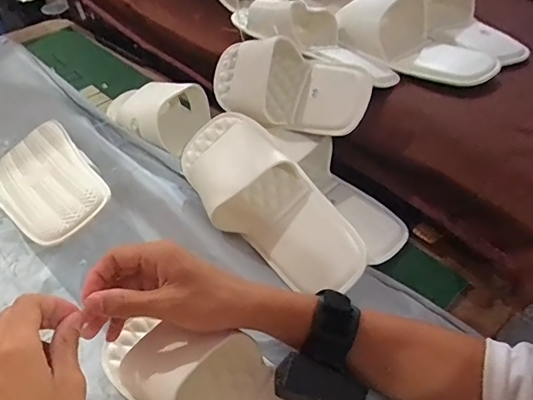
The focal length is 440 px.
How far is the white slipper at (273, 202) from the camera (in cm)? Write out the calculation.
Edges: (200, 129), (347, 291)
Real span across the view ≈ 24.5 cm
Span in pixels = √((347 - 200)² + (291 - 129)²) = 219 px
Depth = focal length · real span / span in pixels = 440 · 24.5 / 219 = 49.2 cm
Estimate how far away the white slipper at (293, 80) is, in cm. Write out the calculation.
Edges: (218, 59), (364, 114)
Real span across the view ≈ 19.0 cm
Span in pixels = √((364 - 218)² + (114 - 59)²) = 156 px
Depth = focal length · real span / span in pixels = 440 · 19.0 / 156 = 53.6 cm
